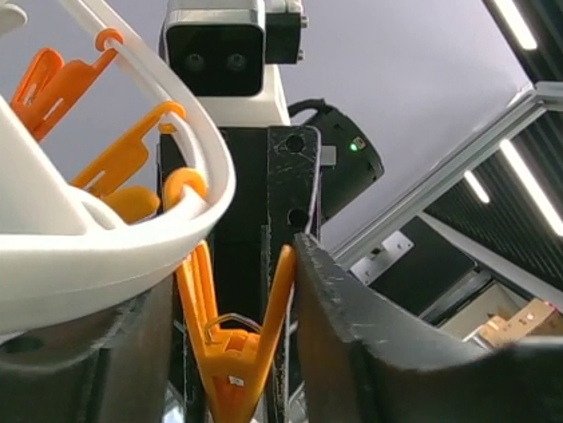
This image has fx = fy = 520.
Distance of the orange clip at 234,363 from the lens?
0.140 m
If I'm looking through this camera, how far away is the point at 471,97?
0.841 m
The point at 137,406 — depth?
0.084 m
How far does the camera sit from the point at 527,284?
4.991 m
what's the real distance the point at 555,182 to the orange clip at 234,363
4.315 m
